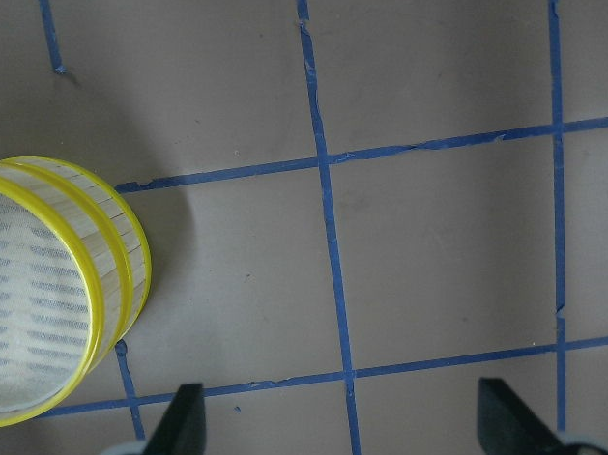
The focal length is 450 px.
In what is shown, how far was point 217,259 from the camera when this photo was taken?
47.8 cm

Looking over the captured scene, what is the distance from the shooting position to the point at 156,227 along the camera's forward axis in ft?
1.544

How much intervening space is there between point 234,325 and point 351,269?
142 mm

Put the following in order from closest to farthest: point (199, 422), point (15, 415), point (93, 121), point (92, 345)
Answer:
1. point (199, 422)
2. point (92, 345)
3. point (15, 415)
4. point (93, 121)

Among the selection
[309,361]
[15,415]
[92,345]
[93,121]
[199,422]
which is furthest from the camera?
[309,361]

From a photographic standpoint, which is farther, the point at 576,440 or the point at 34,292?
the point at 576,440

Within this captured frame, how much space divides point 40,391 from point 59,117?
0.262 m

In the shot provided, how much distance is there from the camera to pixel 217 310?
0.490 meters

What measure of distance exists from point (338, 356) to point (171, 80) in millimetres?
340

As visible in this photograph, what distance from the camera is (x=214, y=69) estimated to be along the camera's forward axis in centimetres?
44.0

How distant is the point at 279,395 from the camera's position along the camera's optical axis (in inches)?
20.09

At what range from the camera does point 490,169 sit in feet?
1.504

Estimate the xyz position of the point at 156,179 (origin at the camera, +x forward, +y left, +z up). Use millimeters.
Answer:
(461, 151, 50)

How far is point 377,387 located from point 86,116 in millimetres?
423

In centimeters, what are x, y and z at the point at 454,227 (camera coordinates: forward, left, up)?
(47.1, -15.8, 0.0)

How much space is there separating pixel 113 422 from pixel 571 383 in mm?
526

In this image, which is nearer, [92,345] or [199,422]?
[199,422]

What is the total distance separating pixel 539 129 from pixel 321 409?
38.0 cm

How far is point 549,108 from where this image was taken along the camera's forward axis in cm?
44.6

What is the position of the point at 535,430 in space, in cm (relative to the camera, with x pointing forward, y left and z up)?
(11.2, -5.8, -5.1)

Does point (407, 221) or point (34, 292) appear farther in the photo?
point (407, 221)

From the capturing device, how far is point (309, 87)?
0.443 meters

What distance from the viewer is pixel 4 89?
0.442 meters
